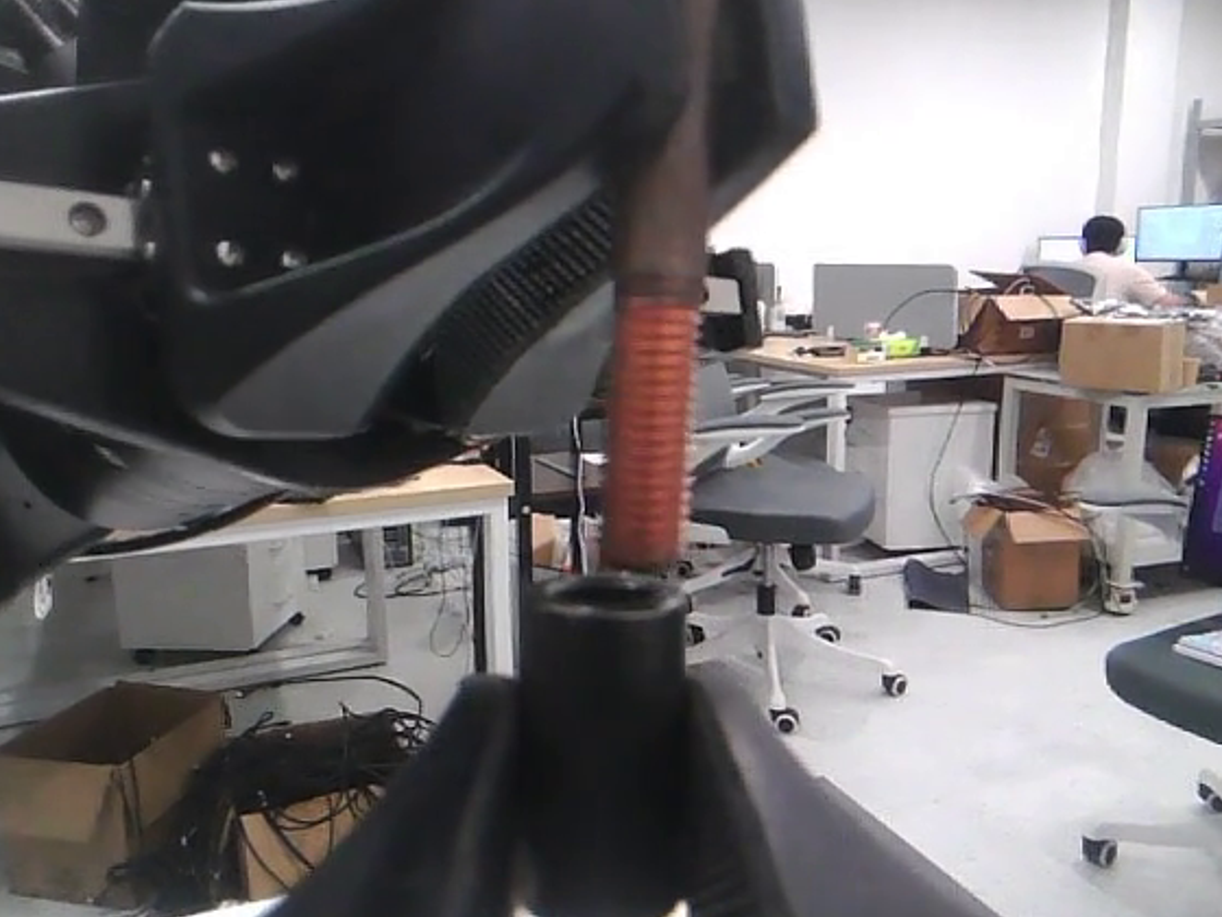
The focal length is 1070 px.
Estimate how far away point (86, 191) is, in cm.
13.5
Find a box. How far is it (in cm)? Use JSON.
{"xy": [81, 789], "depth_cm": 177.2}
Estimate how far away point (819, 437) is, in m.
3.327
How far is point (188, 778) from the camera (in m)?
1.907
